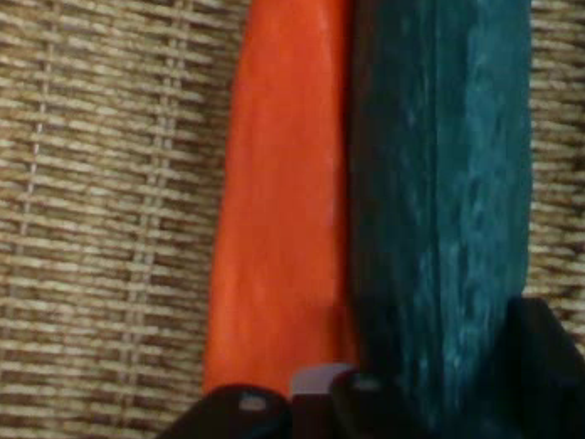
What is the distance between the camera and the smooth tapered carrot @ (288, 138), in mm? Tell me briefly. In camera coordinates, the smooth tapered carrot @ (288, 138) has a depth of 211 mm.
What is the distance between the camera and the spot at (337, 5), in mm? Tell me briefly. In camera coordinates, the spot at (337, 5) has a depth of 215 mm.
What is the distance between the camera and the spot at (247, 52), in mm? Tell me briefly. In camera coordinates, the spot at (247, 52) has a depth of 221 mm.
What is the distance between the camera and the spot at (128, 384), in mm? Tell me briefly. In camera coordinates, the spot at (128, 384) has a depth of 251 mm.
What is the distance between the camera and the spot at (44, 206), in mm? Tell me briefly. In camera coordinates, the spot at (44, 206) has a depth of 257 mm.
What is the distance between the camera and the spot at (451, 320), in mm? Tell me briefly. In camera coordinates, the spot at (451, 320) has a depth of 168 mm.
